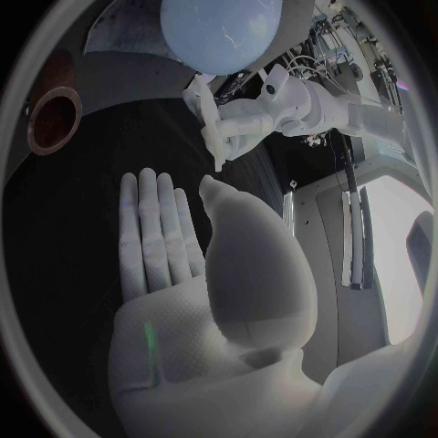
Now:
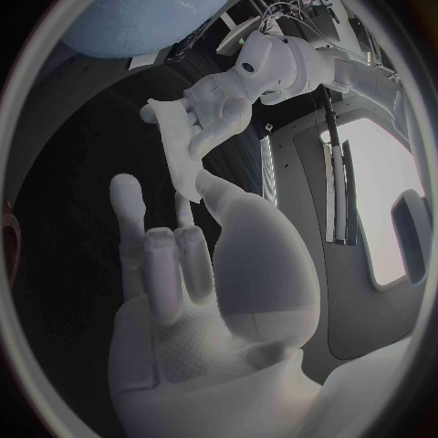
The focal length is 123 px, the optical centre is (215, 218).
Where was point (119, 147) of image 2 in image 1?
[159, 154]
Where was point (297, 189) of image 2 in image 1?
[315, 246]
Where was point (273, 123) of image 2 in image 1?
[297, 181]
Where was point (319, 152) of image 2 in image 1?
[340, 211]
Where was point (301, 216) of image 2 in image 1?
[317, 274]
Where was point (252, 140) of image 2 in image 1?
[276, 194]
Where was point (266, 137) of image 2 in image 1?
[290, 193]
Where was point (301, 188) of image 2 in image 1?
[319, 246]
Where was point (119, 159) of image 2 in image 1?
[157, 163]
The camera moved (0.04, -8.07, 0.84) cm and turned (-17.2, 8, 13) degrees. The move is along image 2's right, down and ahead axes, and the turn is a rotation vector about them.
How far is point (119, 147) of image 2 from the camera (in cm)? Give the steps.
Same point in image 1: (159, 154)
Lens distortion: too large to triangulate
Depth ≈ 41.7 cm
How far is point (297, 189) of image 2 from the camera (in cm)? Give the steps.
Same point in image 1: (315, 246)
Lens distortion: too large to triangulate
Depth ≈ 148.4 cm
